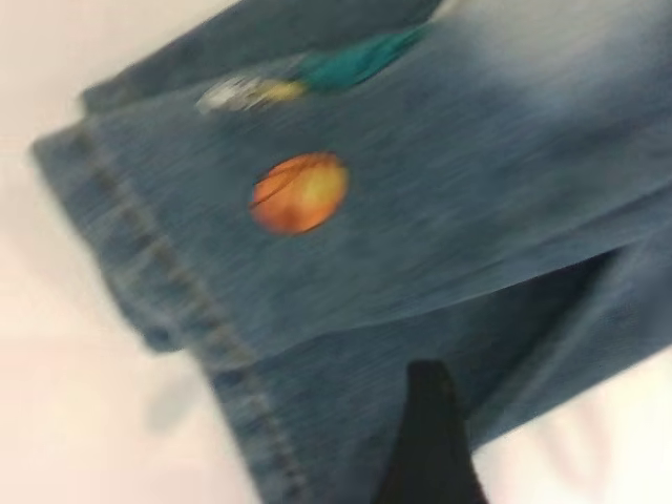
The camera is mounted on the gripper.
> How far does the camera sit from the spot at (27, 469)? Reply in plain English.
That's 28 centimetres.
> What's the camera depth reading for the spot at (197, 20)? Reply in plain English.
It's roughly 29 centimetres from the lens.
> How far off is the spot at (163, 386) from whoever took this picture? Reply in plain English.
The depth is 29 centimetres.
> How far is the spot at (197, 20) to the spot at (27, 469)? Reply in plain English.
Somewhere around 21 centimetres.
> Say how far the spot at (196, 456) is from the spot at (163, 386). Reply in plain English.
They're about 3 centimetres apart.
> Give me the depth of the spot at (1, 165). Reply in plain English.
Roughly 29 centimetres.
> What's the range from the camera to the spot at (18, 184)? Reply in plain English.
Roughly 29 centimetres.
